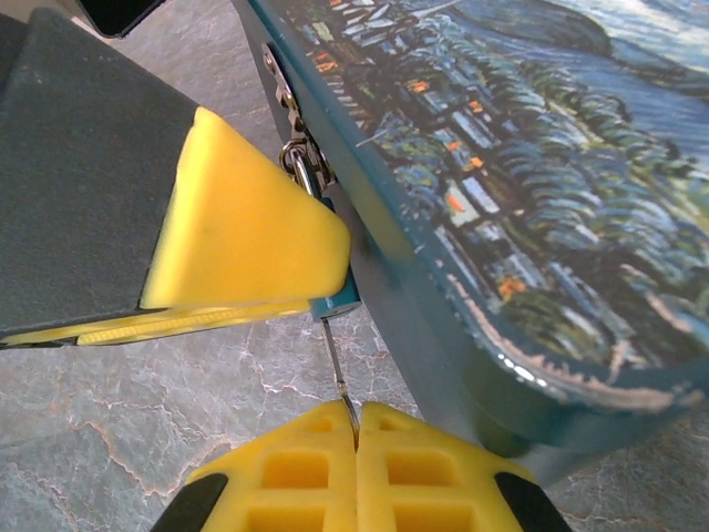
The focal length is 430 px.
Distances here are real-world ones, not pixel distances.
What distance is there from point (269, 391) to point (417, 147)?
0.167 meters

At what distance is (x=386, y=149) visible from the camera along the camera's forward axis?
6.7 centimetres

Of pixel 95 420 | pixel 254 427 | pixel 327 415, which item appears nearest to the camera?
pixel 327 415

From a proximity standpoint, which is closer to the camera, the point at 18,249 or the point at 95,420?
the point at 18,249

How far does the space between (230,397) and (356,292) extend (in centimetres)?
14.9

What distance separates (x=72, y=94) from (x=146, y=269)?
31 mm

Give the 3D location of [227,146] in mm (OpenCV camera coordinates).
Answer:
(-23, -20, 76)

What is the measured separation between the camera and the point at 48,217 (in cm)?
6.7

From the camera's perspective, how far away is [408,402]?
168 millimetres

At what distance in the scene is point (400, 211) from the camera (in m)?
0.061

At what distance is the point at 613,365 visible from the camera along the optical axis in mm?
46

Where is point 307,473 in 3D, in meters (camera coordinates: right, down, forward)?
(-0.009, 0.036, 0.073)

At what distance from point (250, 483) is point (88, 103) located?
0.215 ft

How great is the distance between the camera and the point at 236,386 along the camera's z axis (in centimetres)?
21.6

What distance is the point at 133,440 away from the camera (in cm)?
23.9

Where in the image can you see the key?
(335,359)

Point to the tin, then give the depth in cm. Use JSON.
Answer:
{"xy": [532, 167], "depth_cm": 6.1}

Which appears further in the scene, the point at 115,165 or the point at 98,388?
the point at 98,388

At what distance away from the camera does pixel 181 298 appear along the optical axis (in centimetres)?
7.1
